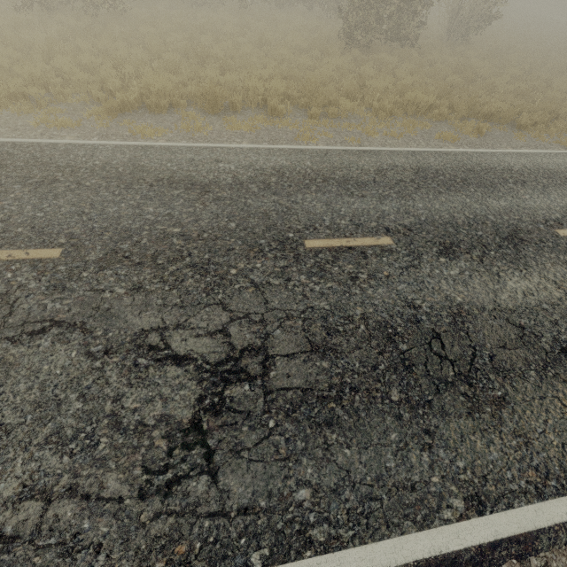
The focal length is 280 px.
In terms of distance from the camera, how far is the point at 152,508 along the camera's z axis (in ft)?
7.77

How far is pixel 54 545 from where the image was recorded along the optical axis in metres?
2.18

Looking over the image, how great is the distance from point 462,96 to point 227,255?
12.1 meters

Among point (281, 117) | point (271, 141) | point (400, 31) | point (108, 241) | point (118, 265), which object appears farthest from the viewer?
point (400, 31)

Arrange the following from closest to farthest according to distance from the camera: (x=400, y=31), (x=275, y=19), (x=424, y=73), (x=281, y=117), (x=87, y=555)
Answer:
(x=87, y=555), (x=281, y=117), (x=424, y=73), (x=400, y=31), (x=275, y=19)

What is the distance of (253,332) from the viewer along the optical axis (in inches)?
135

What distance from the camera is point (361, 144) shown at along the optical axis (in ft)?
25.3

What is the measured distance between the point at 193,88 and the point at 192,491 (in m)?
9.84

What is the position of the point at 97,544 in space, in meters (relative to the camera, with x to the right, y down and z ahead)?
(-1.45, 2.03, 2.21)

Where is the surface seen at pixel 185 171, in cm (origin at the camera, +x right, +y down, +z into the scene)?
(-195, -223, 565)

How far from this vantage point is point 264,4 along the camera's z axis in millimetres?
19609

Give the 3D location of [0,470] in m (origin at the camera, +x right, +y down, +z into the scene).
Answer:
(-2.41, 1.59, 2.41)

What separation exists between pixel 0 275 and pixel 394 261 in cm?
541

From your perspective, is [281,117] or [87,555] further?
[281,117]

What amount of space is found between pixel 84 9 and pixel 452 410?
20.1 meters

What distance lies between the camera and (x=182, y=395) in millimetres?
2924

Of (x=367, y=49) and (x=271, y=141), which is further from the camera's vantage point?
(x=367, y=49)

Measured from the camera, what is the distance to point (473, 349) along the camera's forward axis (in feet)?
11.8

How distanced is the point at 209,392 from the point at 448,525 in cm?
250

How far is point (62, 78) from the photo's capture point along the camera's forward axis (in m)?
9.34

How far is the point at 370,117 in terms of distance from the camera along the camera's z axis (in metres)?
9.20

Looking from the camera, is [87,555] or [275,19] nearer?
[87,555]
